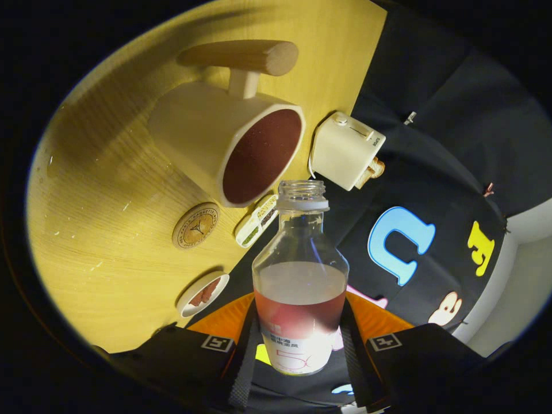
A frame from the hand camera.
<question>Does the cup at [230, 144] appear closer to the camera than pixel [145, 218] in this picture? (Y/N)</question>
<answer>Y</answer>
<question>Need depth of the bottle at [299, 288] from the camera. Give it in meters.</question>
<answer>0.090m or so.</answer>
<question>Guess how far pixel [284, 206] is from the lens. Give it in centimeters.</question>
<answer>Close to 10.1cm.</answer>
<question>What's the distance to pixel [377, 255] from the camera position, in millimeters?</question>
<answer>The depth is 622mm.</answer>
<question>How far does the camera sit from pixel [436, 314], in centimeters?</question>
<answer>50.6cm or so.</answer>
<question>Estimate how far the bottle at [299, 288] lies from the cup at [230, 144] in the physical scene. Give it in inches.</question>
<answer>The distance is about 3.5in.</answer>
